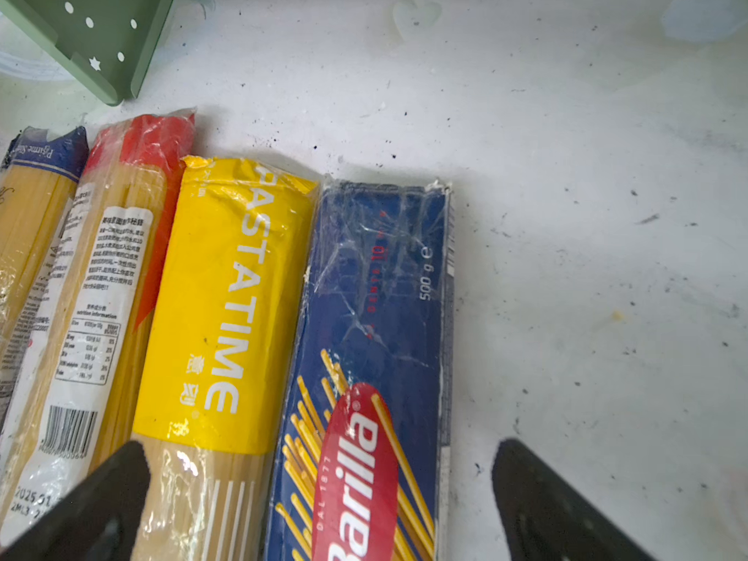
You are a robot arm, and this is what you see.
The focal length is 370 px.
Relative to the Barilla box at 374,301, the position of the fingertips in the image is lower.
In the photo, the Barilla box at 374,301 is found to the right of the gripper.
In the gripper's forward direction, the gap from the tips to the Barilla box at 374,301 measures 7.5 cm.
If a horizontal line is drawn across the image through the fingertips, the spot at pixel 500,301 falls above it.
